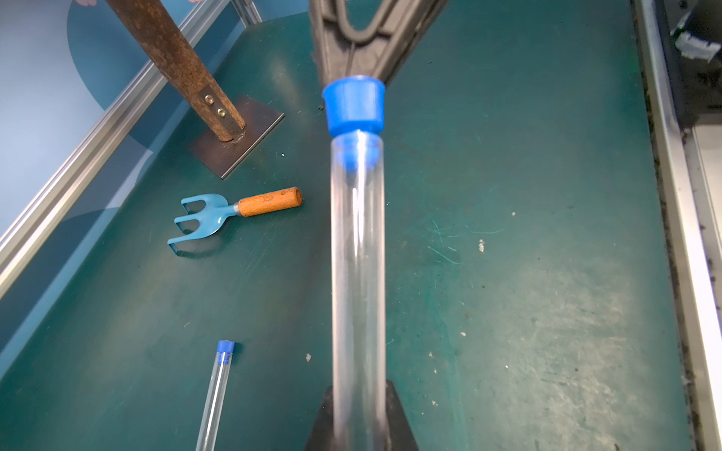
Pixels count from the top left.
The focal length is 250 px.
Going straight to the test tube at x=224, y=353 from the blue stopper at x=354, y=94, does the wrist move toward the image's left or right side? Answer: left
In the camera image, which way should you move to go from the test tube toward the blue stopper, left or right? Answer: right
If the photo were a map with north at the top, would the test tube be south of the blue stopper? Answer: yes
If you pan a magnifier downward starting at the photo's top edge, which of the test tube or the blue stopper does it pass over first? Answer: the blue stopper
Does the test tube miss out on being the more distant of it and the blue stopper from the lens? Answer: no
